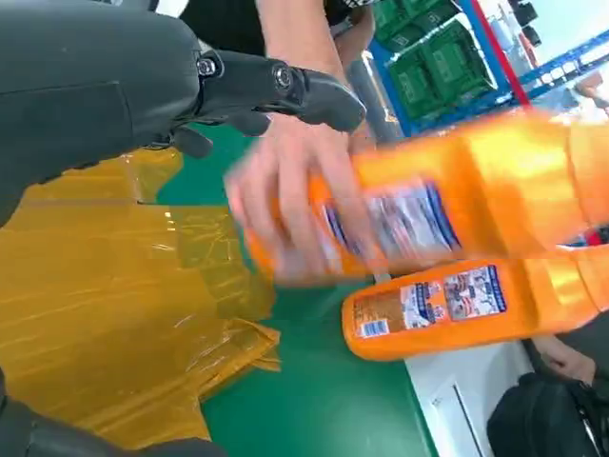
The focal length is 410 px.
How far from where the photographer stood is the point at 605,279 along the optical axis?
0.350 m

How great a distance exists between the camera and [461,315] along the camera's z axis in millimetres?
411

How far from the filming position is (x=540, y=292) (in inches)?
14.32

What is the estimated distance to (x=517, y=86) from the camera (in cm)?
201.4

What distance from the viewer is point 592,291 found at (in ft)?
1.157
